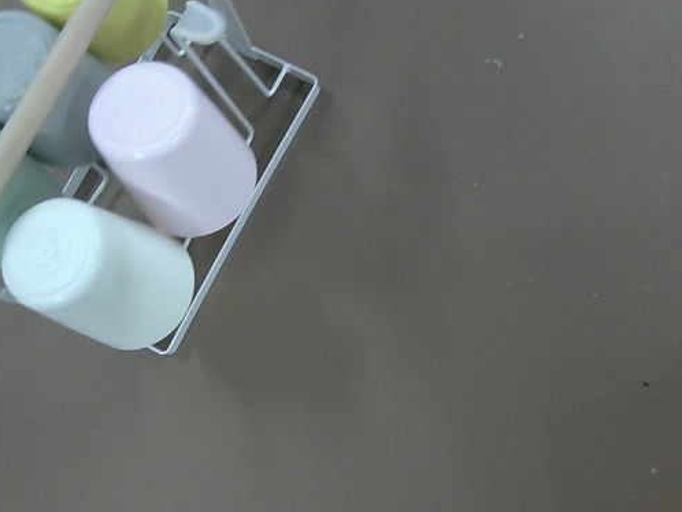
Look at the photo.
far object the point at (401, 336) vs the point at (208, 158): The point at (401, 336)
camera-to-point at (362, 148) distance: 461 millimetres
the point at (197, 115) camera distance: 312 millimetres
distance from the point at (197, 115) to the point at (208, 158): 27 millimetres
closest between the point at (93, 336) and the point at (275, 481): The point at (93, 336)
